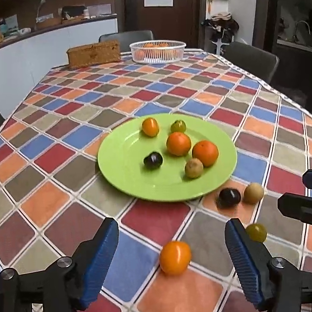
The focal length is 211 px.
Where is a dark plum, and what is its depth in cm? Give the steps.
Position in the image: (229, 197)
Endpoints: (217, 198), (241, 198)
Span in the image = 241 - 217 = 24 px
Real span ≈ 3.1 cm
Distance = focal length * real span / span in the image = 211 * 3.1 / 24 = 27.3 cm
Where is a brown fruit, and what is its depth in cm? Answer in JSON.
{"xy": [253, 193], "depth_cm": 26.0}
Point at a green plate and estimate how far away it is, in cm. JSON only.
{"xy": [123, 171], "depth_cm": 30.1}
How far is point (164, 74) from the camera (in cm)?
69.2
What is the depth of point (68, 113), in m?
0.478
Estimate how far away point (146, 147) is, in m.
0.357
